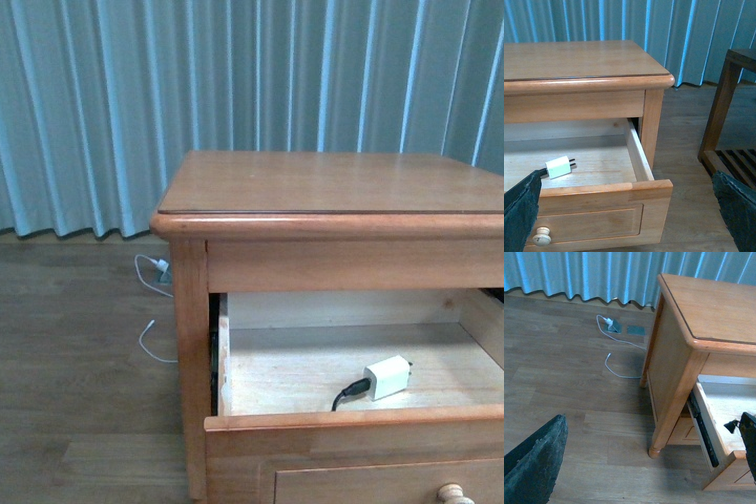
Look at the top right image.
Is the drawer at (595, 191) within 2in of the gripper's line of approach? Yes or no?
No
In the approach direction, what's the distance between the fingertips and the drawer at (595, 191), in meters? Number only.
0.120
